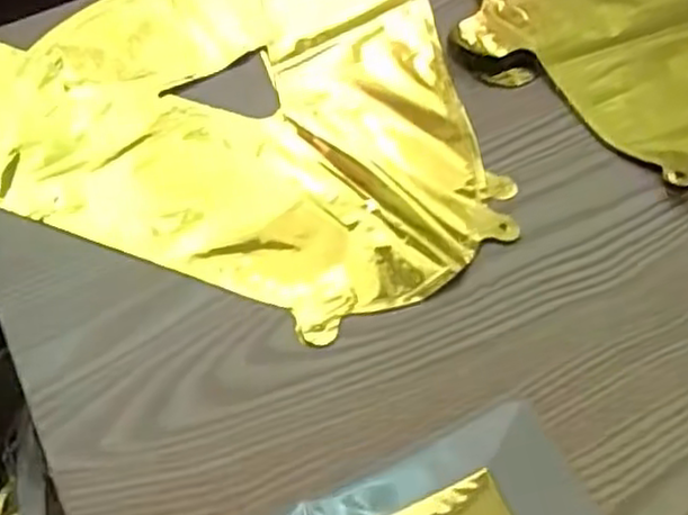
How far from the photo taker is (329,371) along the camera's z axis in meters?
0.346

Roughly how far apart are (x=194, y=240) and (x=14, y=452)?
2.091 ft

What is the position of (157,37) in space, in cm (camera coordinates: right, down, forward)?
(-11.5, -13.5, 46.2)

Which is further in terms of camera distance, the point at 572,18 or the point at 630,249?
the point at 572,18

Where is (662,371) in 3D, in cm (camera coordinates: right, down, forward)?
(13.2, 4.7, 35.3)

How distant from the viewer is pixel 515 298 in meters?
0.374

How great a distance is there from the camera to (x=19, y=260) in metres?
0.376

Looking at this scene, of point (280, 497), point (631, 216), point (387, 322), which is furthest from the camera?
point (631, 216)

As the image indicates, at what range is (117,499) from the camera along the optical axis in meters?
0.310

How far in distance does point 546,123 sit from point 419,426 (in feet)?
0.628

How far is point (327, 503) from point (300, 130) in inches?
8.00

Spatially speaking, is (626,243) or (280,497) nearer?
(280,497)

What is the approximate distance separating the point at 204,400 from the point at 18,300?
0.106m

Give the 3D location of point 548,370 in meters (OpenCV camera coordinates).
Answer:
(0.085, 0.047, 0.349)

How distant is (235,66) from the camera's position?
0.459 metres

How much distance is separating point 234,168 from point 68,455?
0.566 ft

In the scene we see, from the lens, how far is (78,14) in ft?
1.580

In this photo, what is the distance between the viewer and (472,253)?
0.385m

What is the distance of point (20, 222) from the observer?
389 millimetres

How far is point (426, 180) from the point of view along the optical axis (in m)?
0.407

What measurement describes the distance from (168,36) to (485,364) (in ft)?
0.888

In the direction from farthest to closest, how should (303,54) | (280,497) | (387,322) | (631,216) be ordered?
(303,54)
(631,216)
(387,322)
(280,497)

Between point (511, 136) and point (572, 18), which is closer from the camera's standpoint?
point (511, 136)
